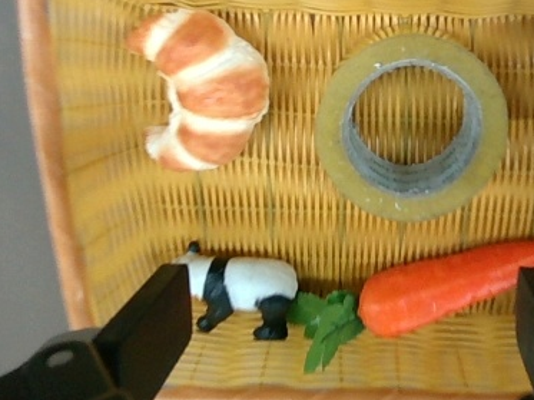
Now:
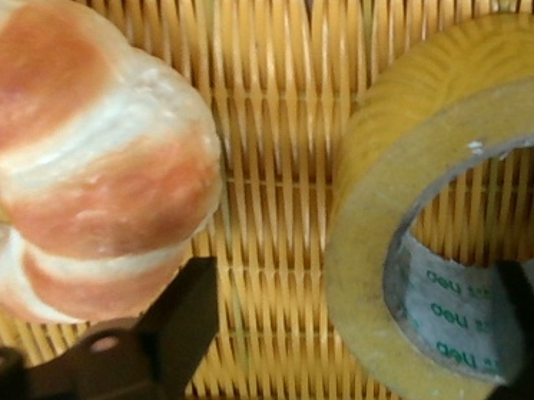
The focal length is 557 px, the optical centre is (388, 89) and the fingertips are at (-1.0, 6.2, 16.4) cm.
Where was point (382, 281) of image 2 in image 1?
[341, 134]
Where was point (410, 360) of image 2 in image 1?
[355, 180]
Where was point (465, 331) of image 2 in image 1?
[386, 179]
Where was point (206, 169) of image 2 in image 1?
[264, 86]
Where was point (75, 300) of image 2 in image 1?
[202, 144]
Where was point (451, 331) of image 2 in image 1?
[378, 176]
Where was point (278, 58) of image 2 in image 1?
[297, 45]
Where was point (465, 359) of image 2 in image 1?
[383, 184]
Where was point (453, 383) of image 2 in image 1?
[376, 194]
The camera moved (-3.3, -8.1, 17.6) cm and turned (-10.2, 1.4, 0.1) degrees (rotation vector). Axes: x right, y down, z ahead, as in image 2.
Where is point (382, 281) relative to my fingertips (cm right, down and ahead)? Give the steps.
Match in image 1: (341, 134)
Lens distortion: small
Corrected for the turn = (341, 134) rotated by (10.2, -1.4, -0.1) degrees = (327, 35)
Parallax in y = 35 - 281 = -246 px
Pixels from centre = 35 - 89 = -54 px
Depth = (focal length * move down - pixels from centre * move ahead) / parallax = (557 * (-8.1) - (-54) * 17.6) / (-246) = (-4511.7 - (-950.4)) / (-246) = -3561.3 / (-246) = 14.5 cm
Right of the camera = (x - centre x) * depth / focal length = (382 - 388) * 14.5 / 557 = -0.2 cm
Down from the camera = (y - centre y) * depth / focal length = (281 - 89) * 14.5 / 557 = 5.0 cm
Offset = (right, down, depth) - fingertips = (-0.2, 5.0, 14.5) - (-1.0, 6.2, 16.4) = (0.8, -1.2, -1.9) cm
Is that point where the fingertips would close? maybe
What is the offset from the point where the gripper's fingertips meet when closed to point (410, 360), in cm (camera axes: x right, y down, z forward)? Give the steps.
Match in image 1: (355, 180)
Lens distortion: small
Corrected for the turn = (355, 180) rotated by (10.2, -1.4, -0.1) degrees = (342, 80)
Parallax in y = 80 - 360 = -280 px
Pixels from centre = 80 - 89 = -9 px
Depth = (focal length * move down - pixels from centre * move ahead) / parallax = (557 * (-8.1) - (-9) * 17.6) / (-280) = (-4511.7 - (-158.4)) / (-280) = -4353.3 / (-280) = 15.5 cm
Right of the camera = (x - centre x) * depth / focal length = (410 - 388) * 15.5 / 557 = 0.6 cm
Down from the camera = (y - centre y) * depth / focal length = (360 - 89) * 15.5 / 557 = 7.5 cm
Offset = (right, down, depth) - fingertips = (0.6, 7.5, 15.5) - (-1.0, 6.2, 16.4) = (1.6, 1.3, -0.9) cm
Is that point where the fingertips would close? maybe
